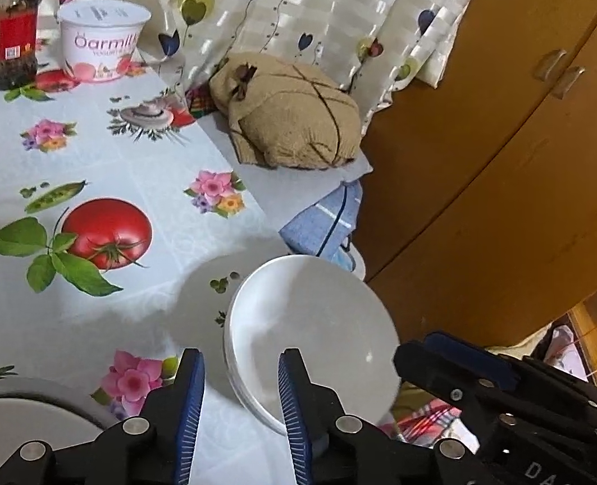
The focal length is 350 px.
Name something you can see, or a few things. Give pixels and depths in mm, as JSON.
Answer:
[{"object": "red-lidded jar", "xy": [13, 33], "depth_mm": 213}, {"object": "yogurt tub", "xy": [103, 39], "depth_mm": 281}, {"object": "white bowl", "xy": [313, 333], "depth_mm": 208}]

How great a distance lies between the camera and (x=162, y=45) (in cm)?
42.1

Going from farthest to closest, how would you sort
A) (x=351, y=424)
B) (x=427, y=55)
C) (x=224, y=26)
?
(x=427, y=55), (x=224, y=26), (x=351, y=424)

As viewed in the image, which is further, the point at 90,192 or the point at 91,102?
the point at 91,102

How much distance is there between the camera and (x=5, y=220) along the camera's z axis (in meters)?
0.183

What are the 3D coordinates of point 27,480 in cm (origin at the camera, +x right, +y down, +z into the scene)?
(-5.2, 4.8, 4.0)

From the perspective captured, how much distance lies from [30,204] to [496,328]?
974 millimetres

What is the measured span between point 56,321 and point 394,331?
211 mm

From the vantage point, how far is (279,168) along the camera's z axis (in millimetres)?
597

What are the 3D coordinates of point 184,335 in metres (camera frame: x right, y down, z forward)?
(-0.071, 0.059, 0.204)

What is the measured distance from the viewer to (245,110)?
53.0cm

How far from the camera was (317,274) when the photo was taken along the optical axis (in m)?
0.213

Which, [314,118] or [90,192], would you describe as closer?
[90,192]

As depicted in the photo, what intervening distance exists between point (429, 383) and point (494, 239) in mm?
750

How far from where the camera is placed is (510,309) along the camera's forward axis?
2.476ft

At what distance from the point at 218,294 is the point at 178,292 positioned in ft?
0.093

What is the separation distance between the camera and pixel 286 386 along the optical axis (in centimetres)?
9.6

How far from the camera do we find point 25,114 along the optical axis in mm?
250
